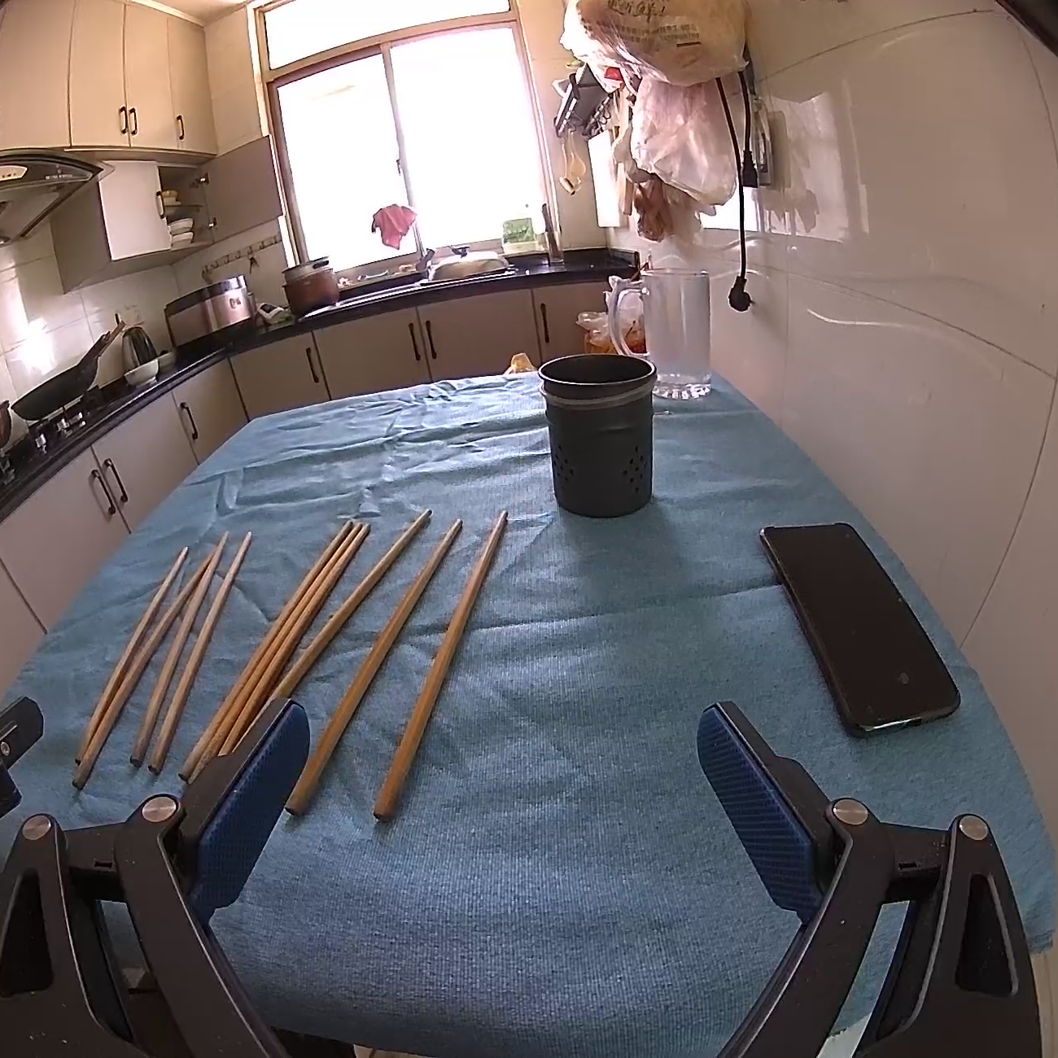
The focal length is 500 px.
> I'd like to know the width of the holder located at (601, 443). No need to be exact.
3 inches
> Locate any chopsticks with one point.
(316, 643)
